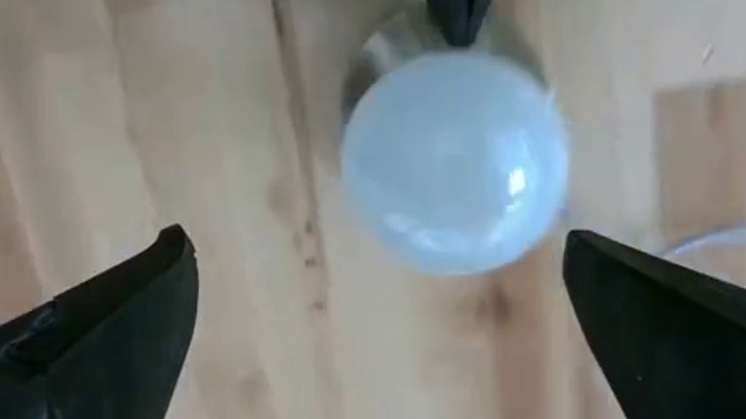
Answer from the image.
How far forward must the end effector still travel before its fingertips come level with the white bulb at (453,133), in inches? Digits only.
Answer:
2
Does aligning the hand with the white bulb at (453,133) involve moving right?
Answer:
Yes.
